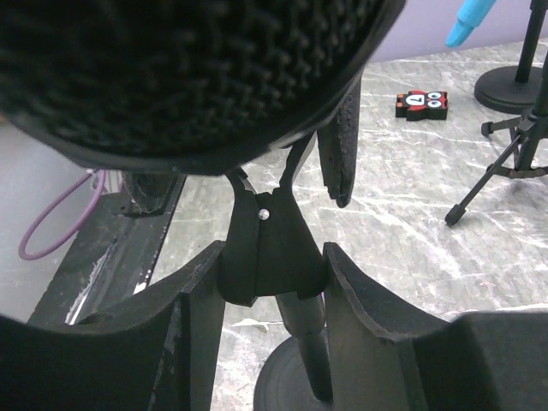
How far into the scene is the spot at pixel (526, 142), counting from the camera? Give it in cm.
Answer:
35.3 cm
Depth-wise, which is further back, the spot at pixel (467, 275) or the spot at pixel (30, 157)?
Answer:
the spot at pixel (30, 157)
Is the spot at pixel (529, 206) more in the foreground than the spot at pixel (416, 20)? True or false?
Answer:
true
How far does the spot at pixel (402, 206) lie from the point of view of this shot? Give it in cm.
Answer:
40.7 cm
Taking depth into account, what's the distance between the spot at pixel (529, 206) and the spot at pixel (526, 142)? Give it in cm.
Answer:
6.8 cm
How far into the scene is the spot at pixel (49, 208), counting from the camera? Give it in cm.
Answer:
53.1 cm
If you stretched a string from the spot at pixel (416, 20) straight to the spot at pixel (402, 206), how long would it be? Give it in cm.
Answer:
42.8 cm
